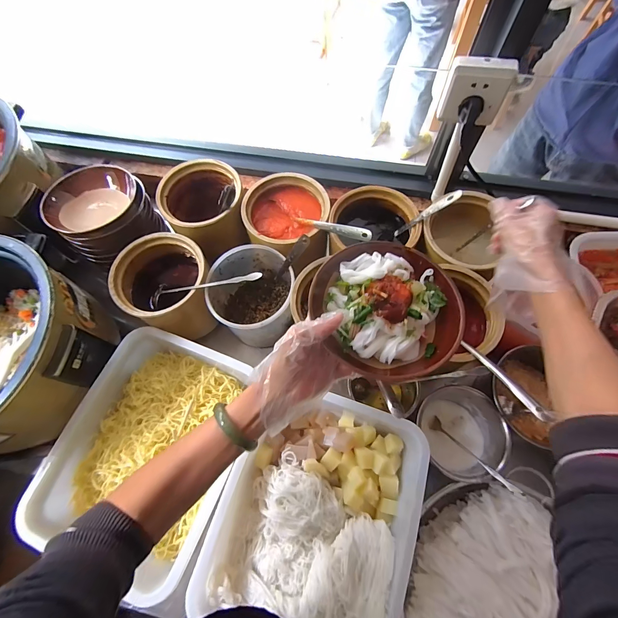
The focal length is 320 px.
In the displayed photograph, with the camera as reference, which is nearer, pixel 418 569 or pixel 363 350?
pixel 363 350

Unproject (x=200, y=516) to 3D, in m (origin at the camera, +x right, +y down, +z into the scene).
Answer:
(-0.153, 0.292, 0.451)

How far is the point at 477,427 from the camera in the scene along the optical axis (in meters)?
0.559

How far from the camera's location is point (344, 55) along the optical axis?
2.232 meters

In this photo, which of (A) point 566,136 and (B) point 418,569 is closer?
(B) point 418,569

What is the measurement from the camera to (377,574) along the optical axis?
434 mm

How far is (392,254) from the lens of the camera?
42.5 centimetres

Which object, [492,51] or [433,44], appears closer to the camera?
[492,51]

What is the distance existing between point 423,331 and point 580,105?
805mm

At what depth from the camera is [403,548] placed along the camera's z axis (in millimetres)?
437

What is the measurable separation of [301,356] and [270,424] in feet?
0.264

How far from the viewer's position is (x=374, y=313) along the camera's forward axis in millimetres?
371

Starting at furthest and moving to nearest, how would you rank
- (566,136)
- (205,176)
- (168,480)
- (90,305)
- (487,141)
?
(487,141) > (566,136) > (205,176) > (90,305) > (168,480)

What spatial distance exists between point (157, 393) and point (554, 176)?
3.953 ft

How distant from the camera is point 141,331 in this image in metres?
0.548

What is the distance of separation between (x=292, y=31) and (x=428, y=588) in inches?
115.46

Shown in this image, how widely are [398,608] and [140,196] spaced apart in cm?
75.4

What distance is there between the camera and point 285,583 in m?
0.449

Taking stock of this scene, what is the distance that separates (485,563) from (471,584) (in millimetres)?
34

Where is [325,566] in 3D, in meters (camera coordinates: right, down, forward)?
(0.022, 0.353, 0.439)

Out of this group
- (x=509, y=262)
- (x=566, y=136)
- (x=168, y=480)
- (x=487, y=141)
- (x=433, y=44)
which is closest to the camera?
(x=168, y=480)

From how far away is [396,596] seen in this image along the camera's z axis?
0.411 metres

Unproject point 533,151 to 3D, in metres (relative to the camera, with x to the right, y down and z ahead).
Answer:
(0.660, -0.464, 0.941)
